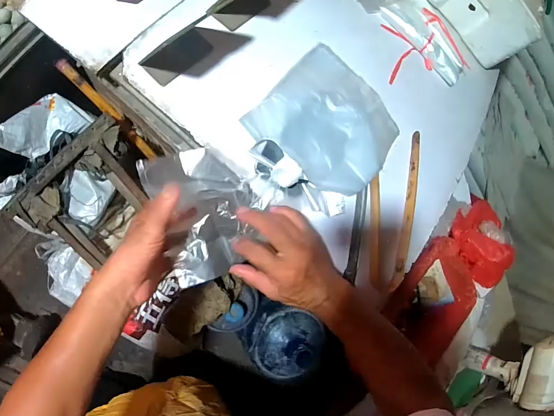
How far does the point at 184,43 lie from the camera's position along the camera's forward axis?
46.6 cm

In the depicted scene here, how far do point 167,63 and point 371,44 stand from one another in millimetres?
384

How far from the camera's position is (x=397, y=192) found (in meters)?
0.552

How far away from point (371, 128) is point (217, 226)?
0.297m

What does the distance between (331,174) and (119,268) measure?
1.076ft

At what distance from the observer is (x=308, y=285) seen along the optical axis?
0.394m

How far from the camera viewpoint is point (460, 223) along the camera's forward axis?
66.8 cm

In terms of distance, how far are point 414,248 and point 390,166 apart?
0.147 meters

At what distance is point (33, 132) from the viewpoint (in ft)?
1.813

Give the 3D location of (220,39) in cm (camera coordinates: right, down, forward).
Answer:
(-7.5, -27.2, 48.7)

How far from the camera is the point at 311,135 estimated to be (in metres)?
0.496

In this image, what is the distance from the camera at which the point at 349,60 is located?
0.552 m

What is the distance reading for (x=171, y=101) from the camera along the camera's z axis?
1.494 feet

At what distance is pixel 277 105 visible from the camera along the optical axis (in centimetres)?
48.9

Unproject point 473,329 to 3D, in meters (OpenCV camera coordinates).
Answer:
(0.466, 0.254, 0.623)

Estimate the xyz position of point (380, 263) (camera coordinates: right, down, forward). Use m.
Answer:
(0.173, 0.086, 0.521)
